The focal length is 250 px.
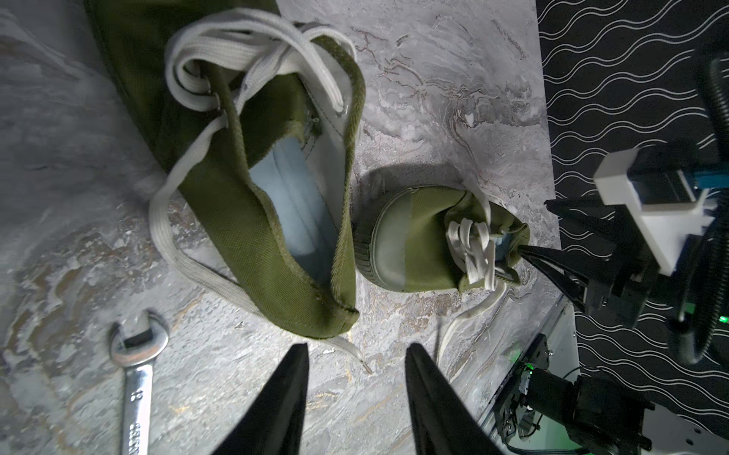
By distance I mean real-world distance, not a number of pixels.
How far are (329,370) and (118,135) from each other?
22.1 centimetres

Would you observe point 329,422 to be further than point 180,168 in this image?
Yes

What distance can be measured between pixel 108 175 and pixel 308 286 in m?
0.128

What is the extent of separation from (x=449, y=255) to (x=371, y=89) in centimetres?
17.3

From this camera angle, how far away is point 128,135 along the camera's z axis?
0.148 metres

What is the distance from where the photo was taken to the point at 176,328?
6.41 inches

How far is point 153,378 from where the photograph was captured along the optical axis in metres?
0.156

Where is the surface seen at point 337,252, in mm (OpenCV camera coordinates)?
(-14, 22, 166)

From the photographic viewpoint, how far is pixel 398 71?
271 millimetres

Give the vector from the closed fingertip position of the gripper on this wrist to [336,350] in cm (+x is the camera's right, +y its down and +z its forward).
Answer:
(-2.0, 6.5, 13.8)

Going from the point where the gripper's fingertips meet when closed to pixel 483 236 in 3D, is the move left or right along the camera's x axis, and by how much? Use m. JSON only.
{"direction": "right", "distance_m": 0.117}

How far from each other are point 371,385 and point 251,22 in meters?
0.284

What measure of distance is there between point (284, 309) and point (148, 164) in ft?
0.380

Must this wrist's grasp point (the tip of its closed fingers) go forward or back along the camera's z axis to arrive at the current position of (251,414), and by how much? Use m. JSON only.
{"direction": "back", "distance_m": 0.031}

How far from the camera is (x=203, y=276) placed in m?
0.168

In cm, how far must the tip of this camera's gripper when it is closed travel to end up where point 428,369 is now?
2.8

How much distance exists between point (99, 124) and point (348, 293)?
169mm

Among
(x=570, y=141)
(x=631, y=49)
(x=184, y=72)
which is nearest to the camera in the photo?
(x=184, y=72)

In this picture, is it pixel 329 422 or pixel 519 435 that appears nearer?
pixel 329 422

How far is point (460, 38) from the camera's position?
33.8 cm

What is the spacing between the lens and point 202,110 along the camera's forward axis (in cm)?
11.8

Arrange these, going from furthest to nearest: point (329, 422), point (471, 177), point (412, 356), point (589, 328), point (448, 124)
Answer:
point (589, 328), point (471, 177), point (448, 124), point (329, 422), point (412, 356)

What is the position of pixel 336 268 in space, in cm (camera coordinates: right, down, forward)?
(-1.5, 3.2, 16.6)

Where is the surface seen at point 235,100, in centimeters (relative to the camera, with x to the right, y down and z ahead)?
(-5.5, -4.9, 11.5)

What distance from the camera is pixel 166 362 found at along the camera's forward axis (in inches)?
6.30

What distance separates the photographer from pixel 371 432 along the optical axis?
0.848ft

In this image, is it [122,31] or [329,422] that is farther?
[329,422]
